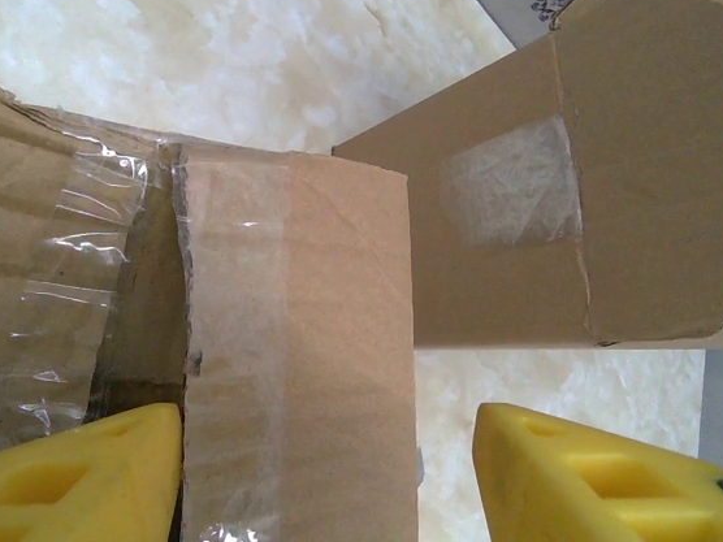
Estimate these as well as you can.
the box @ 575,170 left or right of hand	right
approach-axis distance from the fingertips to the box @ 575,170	0.12 m
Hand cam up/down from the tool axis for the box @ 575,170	up
